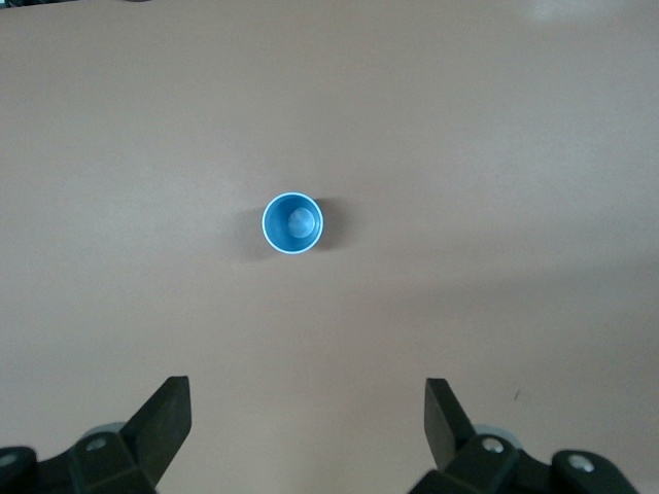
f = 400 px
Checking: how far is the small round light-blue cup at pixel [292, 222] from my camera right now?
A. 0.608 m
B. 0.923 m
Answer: A
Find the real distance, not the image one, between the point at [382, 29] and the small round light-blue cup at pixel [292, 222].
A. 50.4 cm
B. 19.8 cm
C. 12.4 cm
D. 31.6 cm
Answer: D
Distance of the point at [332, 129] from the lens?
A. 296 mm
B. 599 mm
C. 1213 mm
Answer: B
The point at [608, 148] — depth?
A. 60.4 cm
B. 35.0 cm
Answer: A
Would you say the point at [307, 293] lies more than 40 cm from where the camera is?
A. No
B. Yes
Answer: B
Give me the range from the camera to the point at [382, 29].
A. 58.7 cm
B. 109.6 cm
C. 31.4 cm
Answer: A
